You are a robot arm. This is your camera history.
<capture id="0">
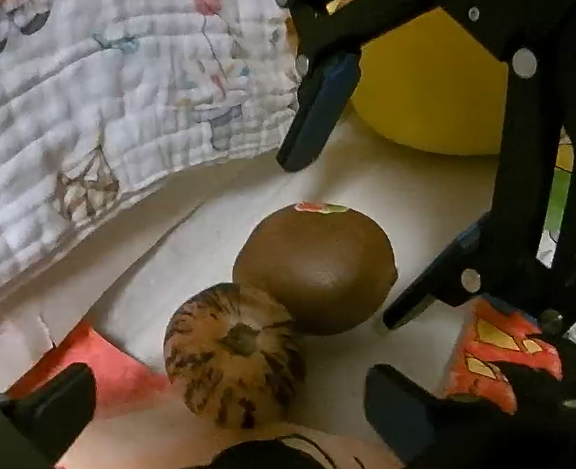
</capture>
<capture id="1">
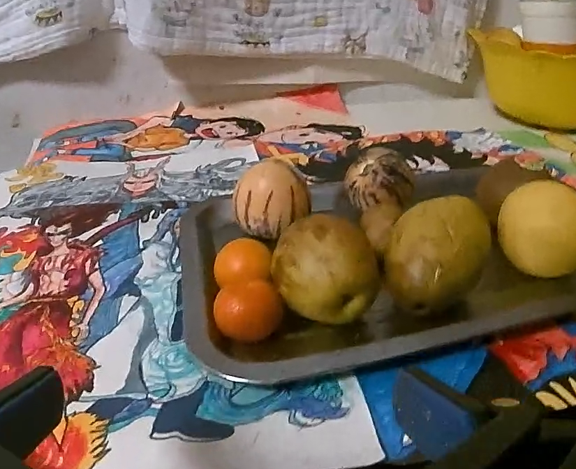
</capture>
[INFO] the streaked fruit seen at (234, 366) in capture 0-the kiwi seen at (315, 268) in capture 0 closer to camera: streaked fruit
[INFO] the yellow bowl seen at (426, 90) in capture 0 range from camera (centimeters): 26.1
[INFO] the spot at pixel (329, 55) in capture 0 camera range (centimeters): 17.2
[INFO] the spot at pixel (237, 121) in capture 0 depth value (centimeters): 24.7
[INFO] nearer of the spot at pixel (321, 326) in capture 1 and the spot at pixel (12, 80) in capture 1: spot at pixel (321, 326) in capture 1
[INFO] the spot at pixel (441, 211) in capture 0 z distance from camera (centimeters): 26.8
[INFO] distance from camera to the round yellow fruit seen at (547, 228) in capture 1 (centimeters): 26.6
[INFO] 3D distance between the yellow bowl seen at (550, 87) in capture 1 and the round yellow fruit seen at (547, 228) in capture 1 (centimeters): 33.2
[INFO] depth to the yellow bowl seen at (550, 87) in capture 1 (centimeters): 51.4
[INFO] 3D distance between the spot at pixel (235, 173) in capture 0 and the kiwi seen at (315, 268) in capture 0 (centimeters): 11.9
